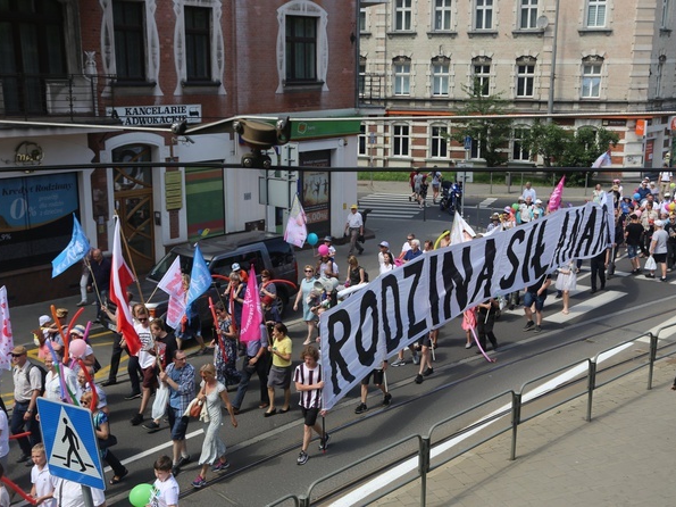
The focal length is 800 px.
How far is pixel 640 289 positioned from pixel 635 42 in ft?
84.7

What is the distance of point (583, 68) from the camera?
139 feet

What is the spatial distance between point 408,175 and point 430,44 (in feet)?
24.3

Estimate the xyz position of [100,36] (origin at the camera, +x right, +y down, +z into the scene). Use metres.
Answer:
(-5.63, -5.13, 19.06)

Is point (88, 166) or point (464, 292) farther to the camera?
point (464, 292)

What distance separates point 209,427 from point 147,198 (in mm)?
12075

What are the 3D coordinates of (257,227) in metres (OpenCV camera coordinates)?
(-2.37, -0.75, 23.59)

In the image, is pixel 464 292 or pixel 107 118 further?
pixel 107 118

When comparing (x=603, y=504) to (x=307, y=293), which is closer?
(x=603, y=504)

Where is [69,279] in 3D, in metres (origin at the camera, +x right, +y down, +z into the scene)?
(-6.34, 0.60, 19.02)

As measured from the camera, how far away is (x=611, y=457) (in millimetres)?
10058

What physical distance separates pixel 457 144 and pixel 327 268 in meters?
30.1

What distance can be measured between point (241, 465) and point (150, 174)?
12.0 m

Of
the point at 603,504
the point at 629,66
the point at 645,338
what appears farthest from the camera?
the point at 629,66

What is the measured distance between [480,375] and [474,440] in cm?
268

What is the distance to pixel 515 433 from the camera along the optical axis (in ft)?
32.6

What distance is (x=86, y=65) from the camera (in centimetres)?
1883

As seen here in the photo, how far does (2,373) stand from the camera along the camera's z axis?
14.0m

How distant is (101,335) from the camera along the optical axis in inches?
648

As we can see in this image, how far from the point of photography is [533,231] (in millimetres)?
12749

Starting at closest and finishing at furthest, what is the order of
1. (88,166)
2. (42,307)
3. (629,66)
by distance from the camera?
(88,166), (42,307), (629,66)

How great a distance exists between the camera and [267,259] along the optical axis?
1684 centimetres

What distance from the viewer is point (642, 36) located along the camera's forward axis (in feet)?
134
